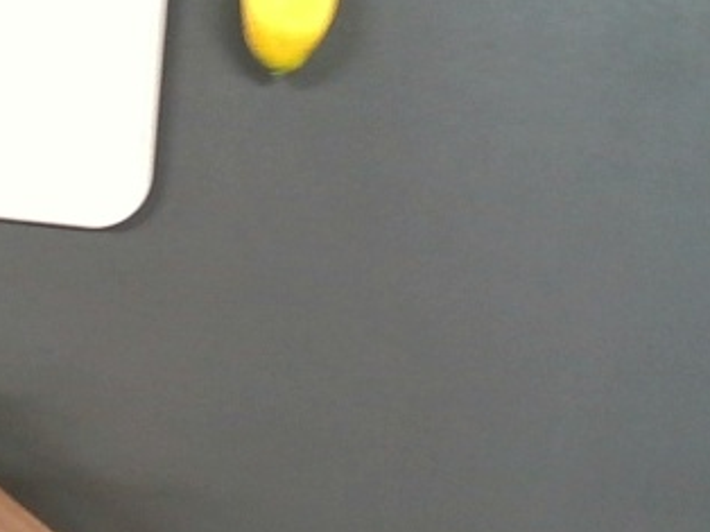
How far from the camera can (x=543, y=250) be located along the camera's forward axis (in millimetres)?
597

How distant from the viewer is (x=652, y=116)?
0.59 m

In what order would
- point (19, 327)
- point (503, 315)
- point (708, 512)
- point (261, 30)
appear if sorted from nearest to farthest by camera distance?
point (261, 30), point (19, 327), point (503, 315), point (708, 512)

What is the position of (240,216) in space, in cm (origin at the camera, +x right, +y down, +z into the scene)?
(-7.4, -3.2, 56.7)

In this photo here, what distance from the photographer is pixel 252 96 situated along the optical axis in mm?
558

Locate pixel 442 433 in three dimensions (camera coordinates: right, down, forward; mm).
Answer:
(60, 117, 606)

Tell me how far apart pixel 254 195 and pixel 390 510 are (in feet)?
0.79

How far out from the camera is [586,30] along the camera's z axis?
22.89 inches

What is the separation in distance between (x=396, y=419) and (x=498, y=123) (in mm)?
205

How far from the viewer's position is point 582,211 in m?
0.60

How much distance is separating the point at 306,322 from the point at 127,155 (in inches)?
6.22

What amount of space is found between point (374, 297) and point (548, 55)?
0.606ft

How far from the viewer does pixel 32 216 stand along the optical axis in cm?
54.6

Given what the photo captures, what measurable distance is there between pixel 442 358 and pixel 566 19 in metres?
0.23

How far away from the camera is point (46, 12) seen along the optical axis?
531 millimetres

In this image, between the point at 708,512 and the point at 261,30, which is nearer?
the point at 261,30

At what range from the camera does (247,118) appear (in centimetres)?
56.0

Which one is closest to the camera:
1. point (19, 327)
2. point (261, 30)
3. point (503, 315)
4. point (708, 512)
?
point (261, 30)

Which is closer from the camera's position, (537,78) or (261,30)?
(261,30)

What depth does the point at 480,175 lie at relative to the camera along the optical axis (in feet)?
1.92

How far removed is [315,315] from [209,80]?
0.16 metres

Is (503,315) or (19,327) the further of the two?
(503,315)

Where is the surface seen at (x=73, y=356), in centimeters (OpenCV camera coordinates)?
(-18.8, 6.0, 56.4)
